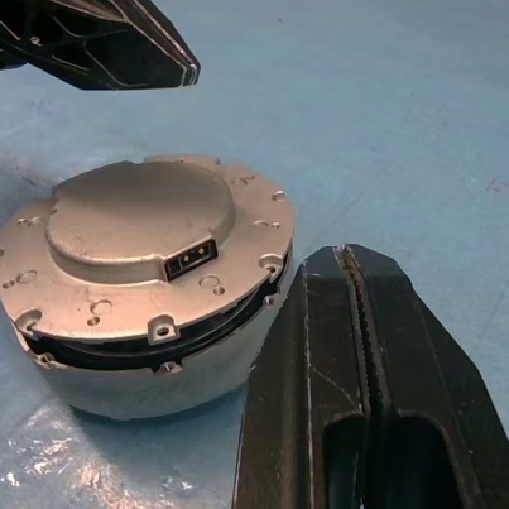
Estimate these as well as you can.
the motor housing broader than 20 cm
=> no
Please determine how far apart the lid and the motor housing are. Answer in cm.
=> 4.6 cm
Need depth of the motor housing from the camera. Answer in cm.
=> 12.4 cm
